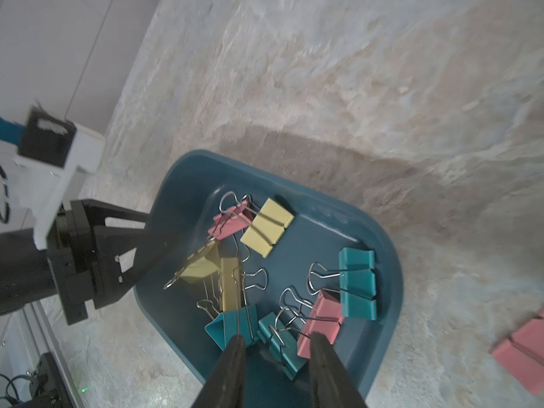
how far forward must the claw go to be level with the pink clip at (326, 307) Approximately 3.2 in.
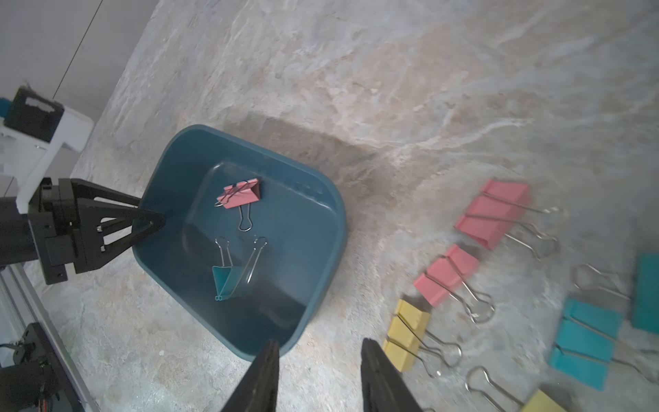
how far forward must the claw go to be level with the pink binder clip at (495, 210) Approximately 4.3 in.
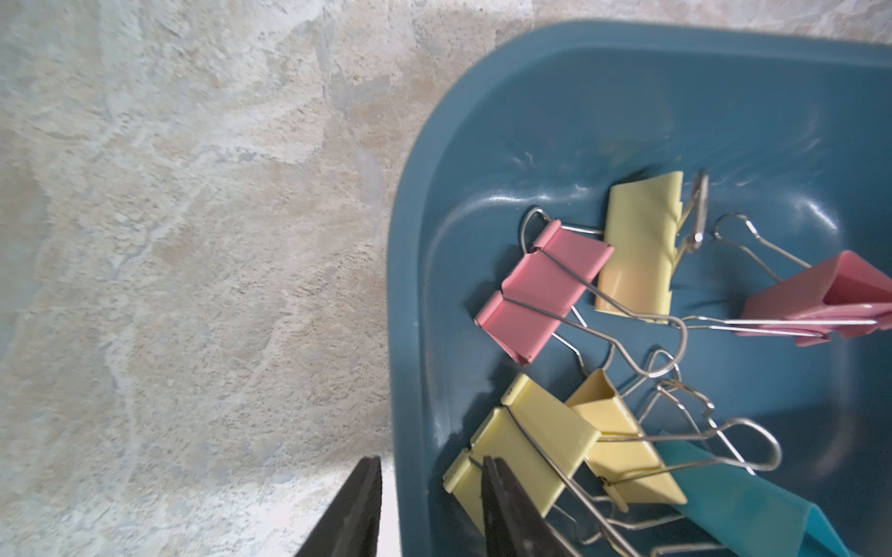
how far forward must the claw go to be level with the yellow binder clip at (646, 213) Approximately 1.9 in.
